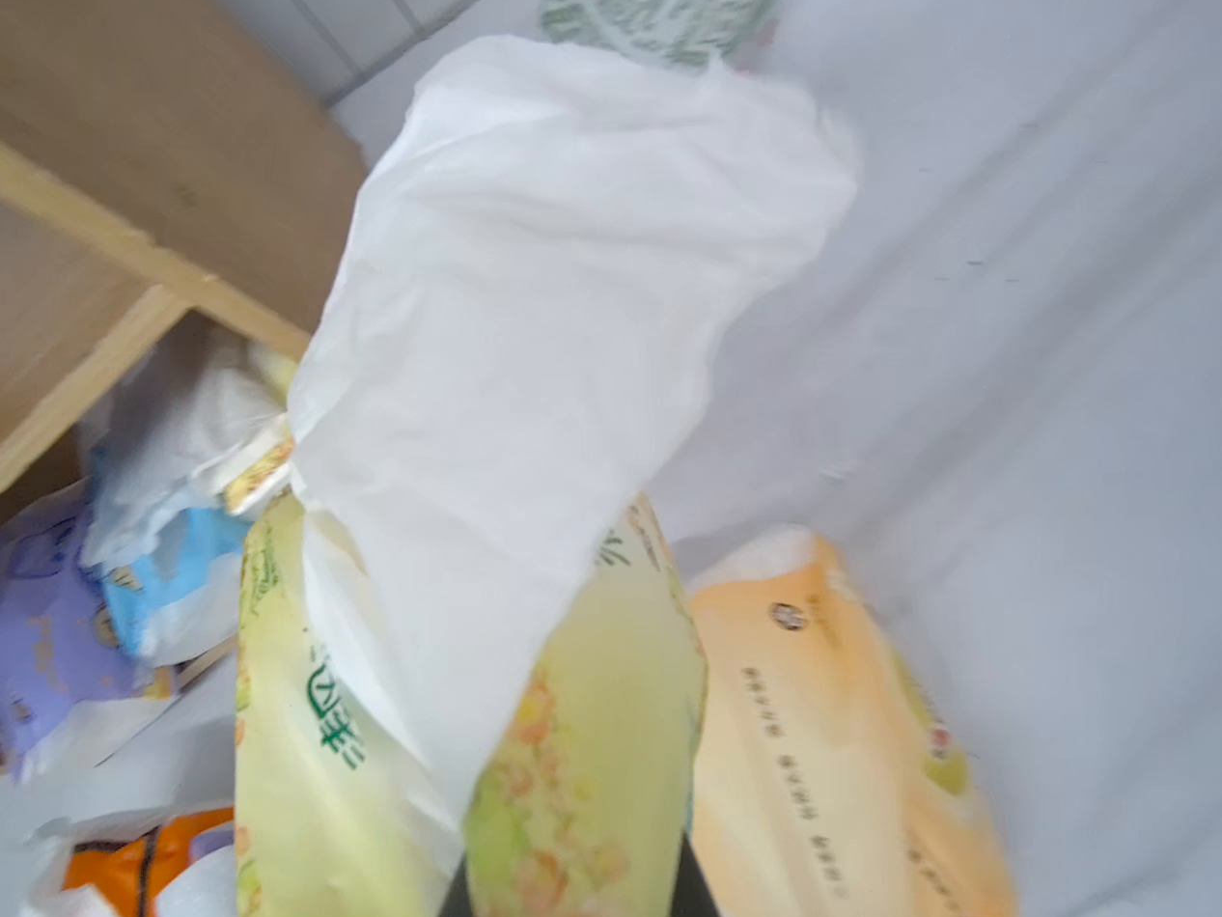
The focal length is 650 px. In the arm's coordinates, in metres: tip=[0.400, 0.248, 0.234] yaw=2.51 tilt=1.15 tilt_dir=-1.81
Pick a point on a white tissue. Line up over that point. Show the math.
White tissue: pixel (593, 199)
Going straight down, the gripper lands at: (924, 880)
Error right in the image: about 0.027 m (as if seen from straight overhead; perspective puts the point's pixel left of the landing spot)
Error up in the image: about 0.082 m
Image right, in the arm's axes = (cos(yaw), sin(yaw)) = (cos(2.51), sin(2.51)) = (-0.807, 0.590)
Image up, in the arm's axes = (-sin(yaw), cos(yaw)) = (-0.590, -0.807)
Move = error right * image right + error up * image up = 0.027 * (-0.807, 0.590) + 0.082 * (-0.590, -0.807) = (-0.070, -0.050) m
New position = tip + move = (0.400, 0.248) + (-0.070, -0.050) = (0.330, 0.198) m
Length of the move = sqrt((-0.070)^2 + (-0.050)^2) = 0.086 m
Already lined up (within 0.02 m)? 0.086 >= 0.02, so no
